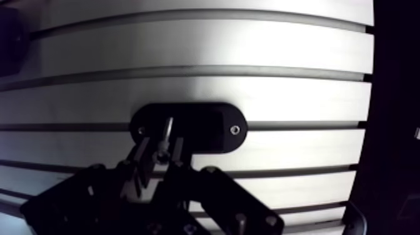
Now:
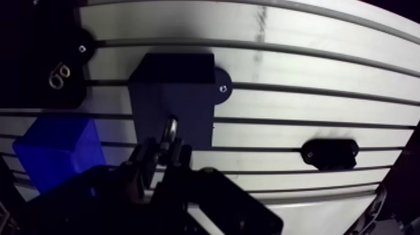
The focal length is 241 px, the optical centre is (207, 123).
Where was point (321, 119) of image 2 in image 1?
[143, 63]
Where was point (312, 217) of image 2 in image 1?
out of view
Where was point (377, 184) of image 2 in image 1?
[343, 207]
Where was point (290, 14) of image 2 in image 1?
out of view
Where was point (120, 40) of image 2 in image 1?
out of view
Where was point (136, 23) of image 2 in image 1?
out of view
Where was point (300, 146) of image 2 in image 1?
[129, 119]
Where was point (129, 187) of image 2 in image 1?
on the gripper
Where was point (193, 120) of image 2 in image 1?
out of view
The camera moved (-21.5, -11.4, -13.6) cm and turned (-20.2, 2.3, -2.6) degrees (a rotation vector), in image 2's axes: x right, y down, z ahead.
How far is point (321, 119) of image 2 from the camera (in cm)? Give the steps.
Match in image 1: (143, 63)
Lens distortion: too large to triangulate
Depth ≈ 30.2 cm
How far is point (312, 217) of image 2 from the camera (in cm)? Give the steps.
Match in image 1: out of view, so can't triangulate
Depth ≈ 44.3 cm
